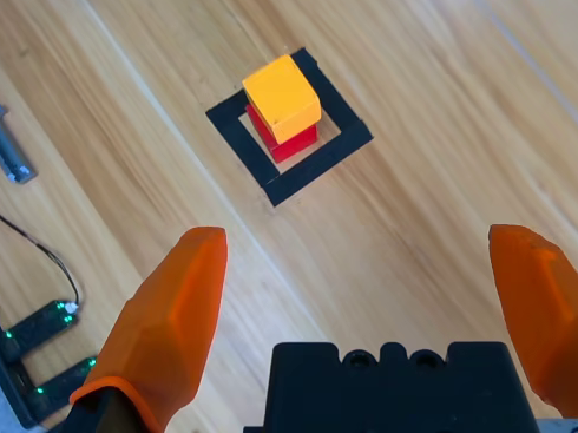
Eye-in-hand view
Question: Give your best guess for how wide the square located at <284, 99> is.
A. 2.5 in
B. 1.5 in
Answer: B

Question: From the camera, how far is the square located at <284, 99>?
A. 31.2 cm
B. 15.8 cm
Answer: A

